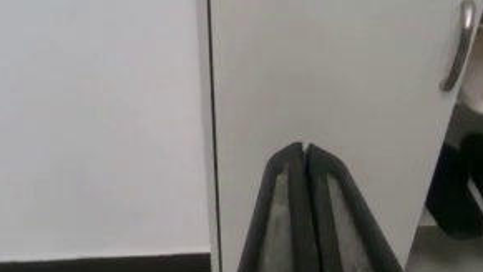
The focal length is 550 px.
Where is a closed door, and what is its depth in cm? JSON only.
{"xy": [337, 78], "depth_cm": 52.8}
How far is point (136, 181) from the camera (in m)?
0.981
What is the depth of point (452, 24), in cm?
50.7
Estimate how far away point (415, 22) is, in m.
0.499
